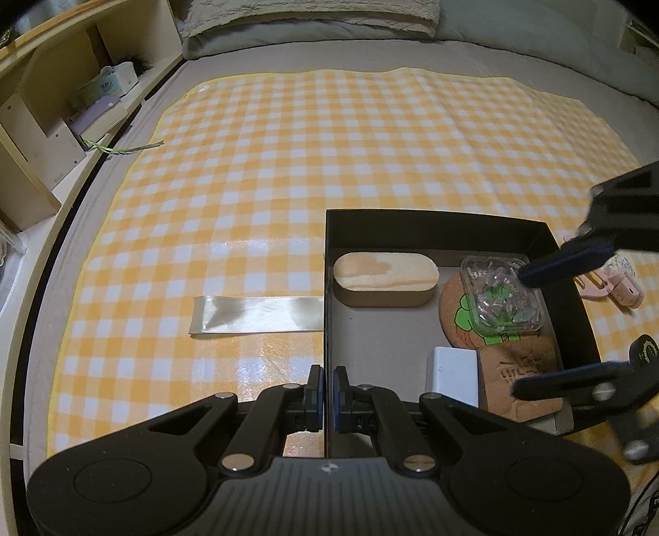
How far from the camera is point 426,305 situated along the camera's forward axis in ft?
0.816

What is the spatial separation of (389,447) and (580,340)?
208 mm

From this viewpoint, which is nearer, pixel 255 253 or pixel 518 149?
pixel 255 253

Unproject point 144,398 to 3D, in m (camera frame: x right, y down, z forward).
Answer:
(-0.150, 0.080, 0.209)

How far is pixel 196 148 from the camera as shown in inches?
14.72

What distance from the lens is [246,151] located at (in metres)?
0.364

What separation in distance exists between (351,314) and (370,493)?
0.655 feet

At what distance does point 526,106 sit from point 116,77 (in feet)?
2.931

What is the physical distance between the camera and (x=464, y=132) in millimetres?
381

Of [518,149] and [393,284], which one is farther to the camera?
[518,149]

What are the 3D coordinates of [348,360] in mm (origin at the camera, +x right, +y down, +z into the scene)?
(15, 45, 229)

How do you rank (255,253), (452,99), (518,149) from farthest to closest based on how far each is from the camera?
(452,99) > (518,149) > (255,253)

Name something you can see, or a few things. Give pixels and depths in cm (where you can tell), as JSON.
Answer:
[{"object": "pillow", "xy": [312, 16]}, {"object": "black box", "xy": [433, 226], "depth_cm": 23.0}, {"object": "brown cork square", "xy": [518, 373]}, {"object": "round cork coaster", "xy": [455, 311], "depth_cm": 23.8}, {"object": "oval wooden case", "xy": [385, 278], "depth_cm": 23.8}, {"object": "shiny ribbon strip", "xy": [255, 315], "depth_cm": 24.6}]

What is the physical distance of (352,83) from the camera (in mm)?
464

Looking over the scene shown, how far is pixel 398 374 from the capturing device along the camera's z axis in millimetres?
222

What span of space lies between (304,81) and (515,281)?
0.504m

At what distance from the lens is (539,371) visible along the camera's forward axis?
0.633 ft

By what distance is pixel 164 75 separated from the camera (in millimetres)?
541
